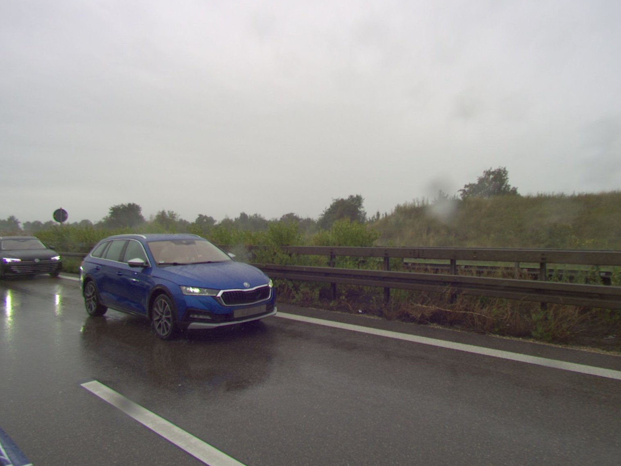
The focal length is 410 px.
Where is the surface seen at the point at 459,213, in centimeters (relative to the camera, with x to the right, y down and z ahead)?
(1357, -168, 3700)

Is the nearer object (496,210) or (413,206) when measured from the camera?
(496,210)

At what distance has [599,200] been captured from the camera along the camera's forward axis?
31.0 metres

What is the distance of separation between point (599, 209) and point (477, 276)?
28.9 metres

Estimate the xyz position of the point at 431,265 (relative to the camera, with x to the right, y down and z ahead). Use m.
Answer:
(2.93, 0.76, 9.83)

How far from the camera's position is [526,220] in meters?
32.1

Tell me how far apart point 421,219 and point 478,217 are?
18.1 feet

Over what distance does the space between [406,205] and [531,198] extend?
11.9 m

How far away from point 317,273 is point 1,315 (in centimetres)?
610

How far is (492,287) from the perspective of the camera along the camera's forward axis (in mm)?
6191

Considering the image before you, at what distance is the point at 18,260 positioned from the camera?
14.3 meters

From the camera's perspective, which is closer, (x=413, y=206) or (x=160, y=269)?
(x=160, y=269)

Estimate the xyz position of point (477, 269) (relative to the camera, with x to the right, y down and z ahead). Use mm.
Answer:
(3449, 732, 8391)

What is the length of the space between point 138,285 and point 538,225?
31.4 meters

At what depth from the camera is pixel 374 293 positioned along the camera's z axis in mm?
9035

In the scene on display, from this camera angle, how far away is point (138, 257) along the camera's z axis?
21.2 ft

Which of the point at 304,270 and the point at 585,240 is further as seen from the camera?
the point at 585,240

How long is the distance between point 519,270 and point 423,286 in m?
2.33

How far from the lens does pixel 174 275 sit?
5992 millimetres

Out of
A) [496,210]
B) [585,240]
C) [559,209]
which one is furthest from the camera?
[496,210]

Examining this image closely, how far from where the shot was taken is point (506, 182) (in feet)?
235

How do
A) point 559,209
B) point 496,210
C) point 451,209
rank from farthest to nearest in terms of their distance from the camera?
point 451,209
point 496,210
point 559,209

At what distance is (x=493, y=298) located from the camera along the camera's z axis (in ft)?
22.0
